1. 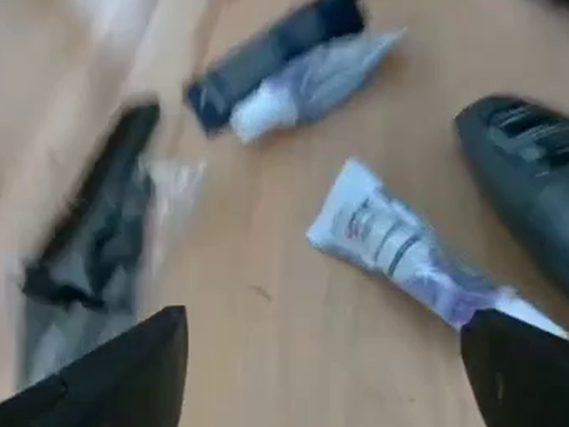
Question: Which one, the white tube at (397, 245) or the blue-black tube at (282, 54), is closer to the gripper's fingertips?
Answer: white tube

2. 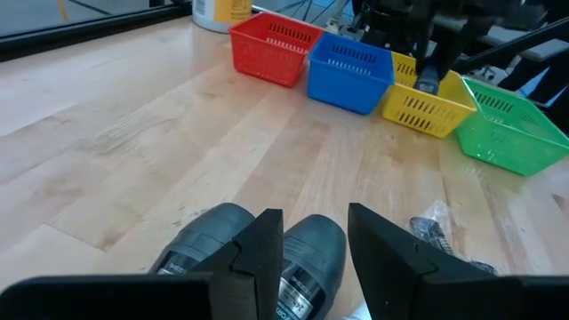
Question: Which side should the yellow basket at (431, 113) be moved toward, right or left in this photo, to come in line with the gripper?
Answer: left

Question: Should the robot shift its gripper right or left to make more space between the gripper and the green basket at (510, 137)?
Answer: left

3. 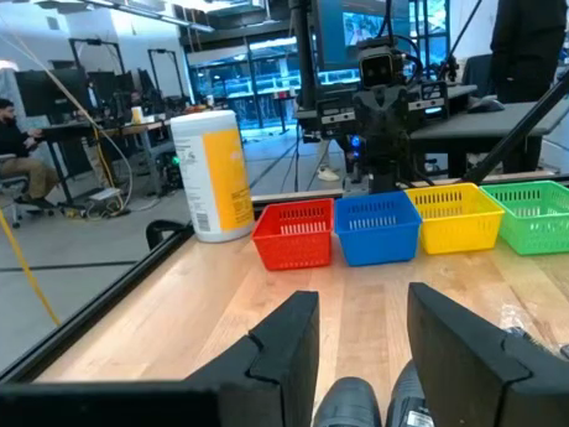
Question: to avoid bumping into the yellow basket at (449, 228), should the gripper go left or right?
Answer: left

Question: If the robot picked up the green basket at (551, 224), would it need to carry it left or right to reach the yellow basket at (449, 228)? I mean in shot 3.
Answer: left

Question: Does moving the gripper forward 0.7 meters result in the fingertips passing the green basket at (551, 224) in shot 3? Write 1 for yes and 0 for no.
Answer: 1

